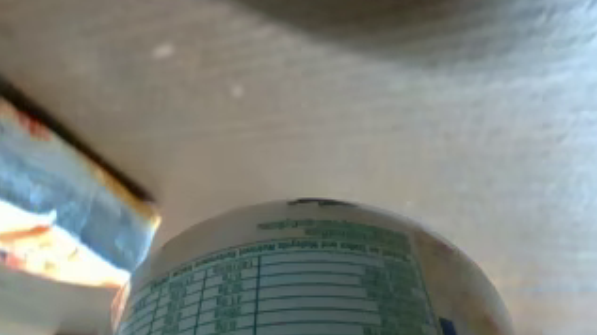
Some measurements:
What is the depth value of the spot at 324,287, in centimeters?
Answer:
Somewhere near 7.2 centimeters.
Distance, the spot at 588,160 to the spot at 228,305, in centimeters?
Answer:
The distance is about 9.2 centimeters.
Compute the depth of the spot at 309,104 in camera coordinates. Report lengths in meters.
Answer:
0.135 meters.
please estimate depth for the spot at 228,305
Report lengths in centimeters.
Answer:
I'd estimate 7.1 centimeters.
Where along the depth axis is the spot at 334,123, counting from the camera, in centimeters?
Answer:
14.0 centimeters.
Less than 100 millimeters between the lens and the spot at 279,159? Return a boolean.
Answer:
false
